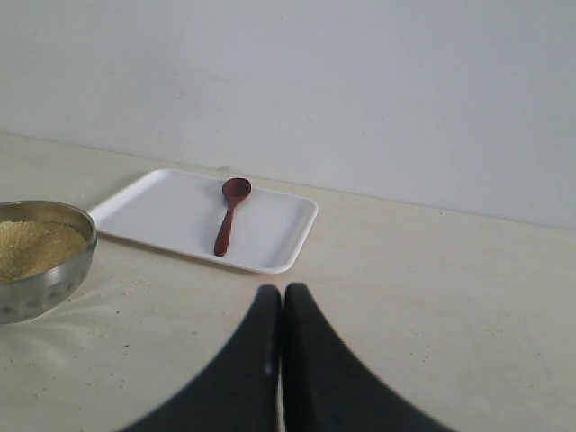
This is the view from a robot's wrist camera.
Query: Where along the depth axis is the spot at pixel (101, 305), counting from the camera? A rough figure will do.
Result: About 42 cm.
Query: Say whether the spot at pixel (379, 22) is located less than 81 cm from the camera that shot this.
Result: Yes.
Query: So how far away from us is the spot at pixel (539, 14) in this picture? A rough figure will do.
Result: About 54 cm.
